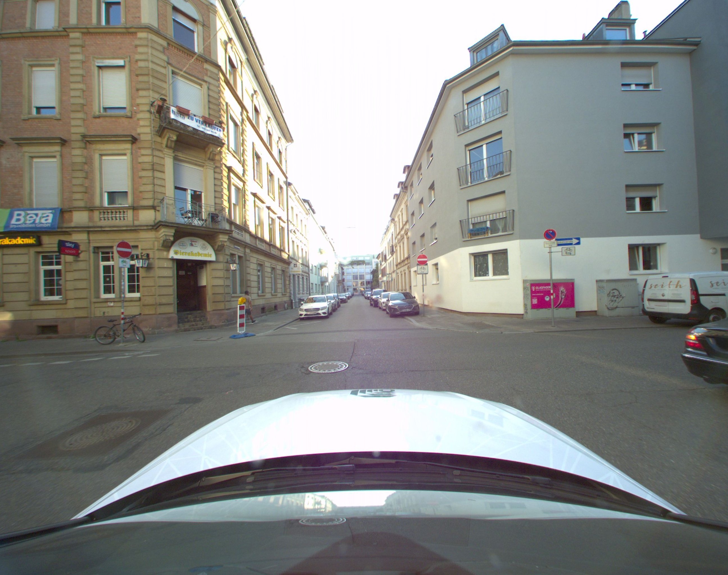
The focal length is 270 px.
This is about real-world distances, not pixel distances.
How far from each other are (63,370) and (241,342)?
3.87 metres

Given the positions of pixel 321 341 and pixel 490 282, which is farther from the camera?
pixel 490 282

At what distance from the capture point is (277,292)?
21973mm

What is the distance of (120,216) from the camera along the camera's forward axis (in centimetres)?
1123

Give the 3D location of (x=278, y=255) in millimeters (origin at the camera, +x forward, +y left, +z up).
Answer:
(22009, 7310, 2390)

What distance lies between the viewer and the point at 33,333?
11.2m

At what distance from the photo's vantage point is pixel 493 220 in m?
12.6

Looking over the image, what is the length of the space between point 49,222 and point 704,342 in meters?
19.2

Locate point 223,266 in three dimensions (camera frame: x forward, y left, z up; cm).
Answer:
(1324, 707, 96)

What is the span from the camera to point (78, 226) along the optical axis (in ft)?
36.8

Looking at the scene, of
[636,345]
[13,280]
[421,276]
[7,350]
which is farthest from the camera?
[421,276]

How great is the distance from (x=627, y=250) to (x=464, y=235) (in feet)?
22.7

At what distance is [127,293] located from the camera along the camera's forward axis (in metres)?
11.6

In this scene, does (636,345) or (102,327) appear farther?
(102,327)

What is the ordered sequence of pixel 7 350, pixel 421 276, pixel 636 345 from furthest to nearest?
pixel 421 276
pixel 7 350
pixel 636 345

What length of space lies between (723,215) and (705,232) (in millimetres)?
839

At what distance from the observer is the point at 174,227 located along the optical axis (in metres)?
11.0

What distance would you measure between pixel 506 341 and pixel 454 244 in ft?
26.4

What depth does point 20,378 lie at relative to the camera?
558 cm

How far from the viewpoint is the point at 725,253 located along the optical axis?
1247cm

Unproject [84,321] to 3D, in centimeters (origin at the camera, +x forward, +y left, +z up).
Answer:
(1112, 1163, -145)

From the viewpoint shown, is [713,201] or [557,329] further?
[713,201]

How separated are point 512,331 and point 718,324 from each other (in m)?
5.83
